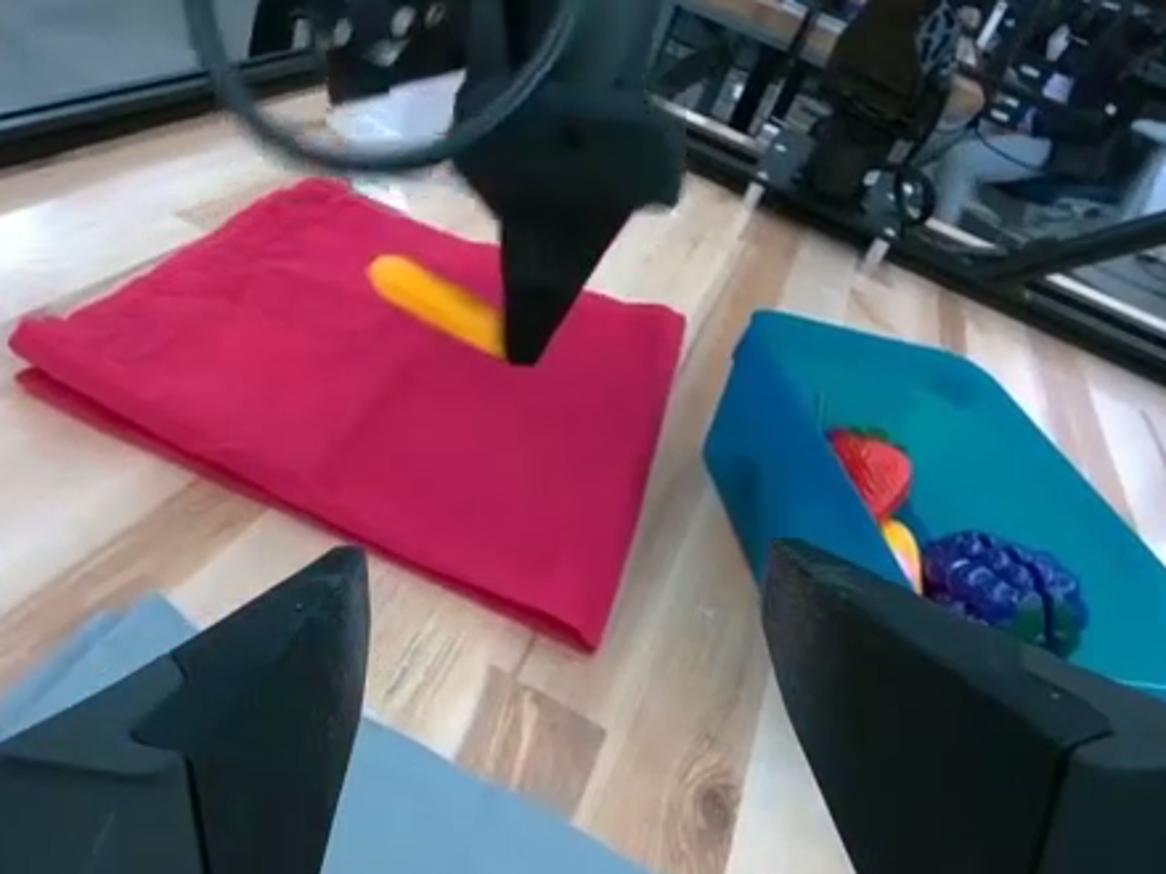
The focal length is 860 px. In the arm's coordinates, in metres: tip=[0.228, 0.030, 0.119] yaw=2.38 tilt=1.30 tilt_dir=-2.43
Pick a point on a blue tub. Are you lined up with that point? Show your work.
Blue tub: pixel (825, 377)
Where the gripper would land, going straight down: below the picture
Offset right in the picture: about 0.182 m
Offset up in the picture: about 0.256 m
Picture right, in the arm's axes = (cos(yaw), sin(yaw)) = (cos(2.38), sin(2.38)) = (-0.724, 0.690)
Picture up, in the arm's axes = (-sin(yaw), cos(yaw)) = (-0.690, -0.724)
Move = offset right * picture right + offset up * picture up = 0.182 * (-0.724, 0.690) + 0.256 * (-0.690, -0.724) = (-0.308, -0.060) m
Goal = tip + move = (0.228, 0.030) + (-0.308, -0.060) = (-0.080, -0.030) m
Distance to move = sqrt((-0.308)^2 + (-0.060)^2) = 0.314 m
Lined up (within 0.02 m)? 0.314 >= 0.02, so no
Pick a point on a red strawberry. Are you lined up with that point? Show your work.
Red strawberry: pixel (873, 459)
Where the gripper would land, going straight down: below the picture
Offset right in the picture: about 0.195 m
Offset up in the picture: about 0.210 m
Picture right, in the arm's axes = (cos(yaw), sin(yaw)) = (cos(2.38), sin(2.38)) = (-0.724, 0.690)
Picture up, in the arm's axes = (-sin(yaw), cos(yaw)) = (-0.690, -0.724)
Move = offset right * picture right + offset up * picture up = 0.195 * (-0.724, 0.690) + 0.210 * (-0.690, -0.724) = (-0.286, -0.017) m
Goal = tip + move = (0.228, 0.030) + (-0.286, -0.017) = (-0.058, 0.013) m
Distance to move = sqrt((-0.286)^2 + (-0.017)^2) = 0.287 m
Lined up (within 0.02 m)? 0.287 >= 0.02, so no
